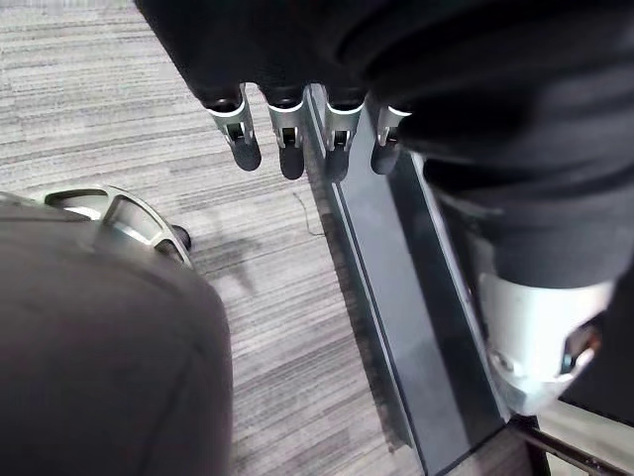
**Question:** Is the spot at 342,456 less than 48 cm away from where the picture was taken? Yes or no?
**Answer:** No.

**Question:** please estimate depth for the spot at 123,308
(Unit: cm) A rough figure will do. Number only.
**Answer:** 13

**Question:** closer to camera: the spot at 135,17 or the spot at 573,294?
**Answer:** spot at 573,294

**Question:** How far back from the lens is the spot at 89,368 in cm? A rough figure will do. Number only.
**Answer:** 9

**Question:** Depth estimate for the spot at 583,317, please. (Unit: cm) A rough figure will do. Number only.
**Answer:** 7

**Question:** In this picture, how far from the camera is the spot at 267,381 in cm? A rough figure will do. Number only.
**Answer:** 58

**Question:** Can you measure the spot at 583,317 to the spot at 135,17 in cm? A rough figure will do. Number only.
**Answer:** 76

